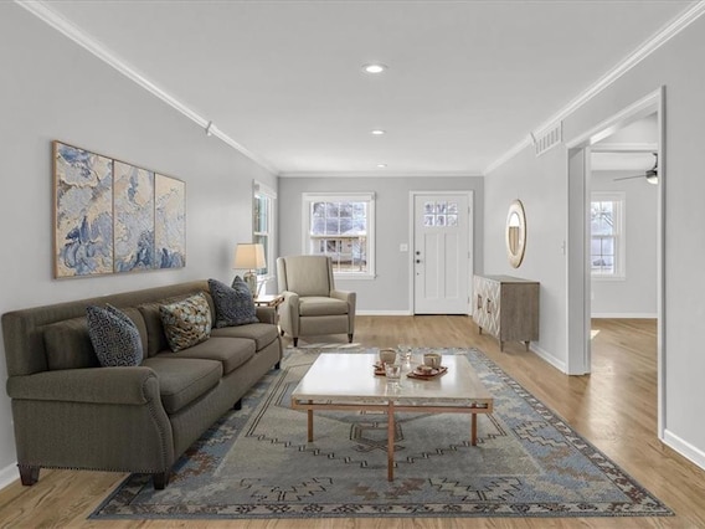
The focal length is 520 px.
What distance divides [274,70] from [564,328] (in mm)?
3303

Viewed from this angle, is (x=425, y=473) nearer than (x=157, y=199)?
Yes

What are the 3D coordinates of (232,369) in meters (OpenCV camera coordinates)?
(-0.77, 0.68, 3.41)

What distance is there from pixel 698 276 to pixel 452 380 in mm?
1394

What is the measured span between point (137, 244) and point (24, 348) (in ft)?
4.56

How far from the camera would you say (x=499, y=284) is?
557cm

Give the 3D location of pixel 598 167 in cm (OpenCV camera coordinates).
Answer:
(387, -153, 813)

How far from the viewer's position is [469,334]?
6.72 metres

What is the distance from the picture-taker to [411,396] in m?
2.57

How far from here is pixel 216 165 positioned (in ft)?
18.0

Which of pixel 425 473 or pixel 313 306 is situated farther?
pixel 313 306

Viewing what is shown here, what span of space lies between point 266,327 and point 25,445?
6.91ft

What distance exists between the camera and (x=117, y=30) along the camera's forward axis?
3.03m

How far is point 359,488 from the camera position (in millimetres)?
2443

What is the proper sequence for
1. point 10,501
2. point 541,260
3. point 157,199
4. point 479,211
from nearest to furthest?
point 10,501, point 157,199, point 541,260, point 479,211

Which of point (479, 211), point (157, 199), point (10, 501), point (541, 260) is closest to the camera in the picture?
point (10, 501)

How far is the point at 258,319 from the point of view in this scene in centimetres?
476

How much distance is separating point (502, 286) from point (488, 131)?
1645 mm

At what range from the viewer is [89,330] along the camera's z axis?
2.63 m

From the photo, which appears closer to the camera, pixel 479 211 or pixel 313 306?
pixel 313 306

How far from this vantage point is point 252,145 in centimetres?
629

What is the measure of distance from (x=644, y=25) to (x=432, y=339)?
165 inches

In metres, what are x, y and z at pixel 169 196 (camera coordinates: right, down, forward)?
(-1.48, -0.55, 4.29)
